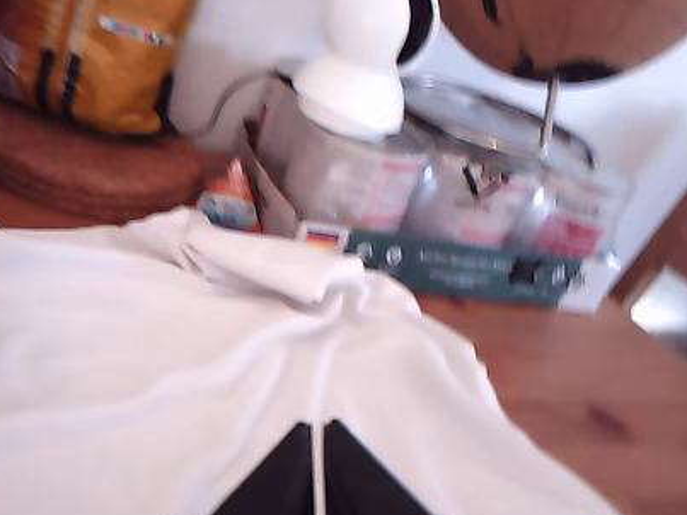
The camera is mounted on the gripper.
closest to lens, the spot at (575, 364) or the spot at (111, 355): the spot at (111, 355)
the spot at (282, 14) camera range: 72.1cm
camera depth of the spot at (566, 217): 66.4cm
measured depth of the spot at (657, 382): 63.5cm
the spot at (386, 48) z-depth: 54.0cm
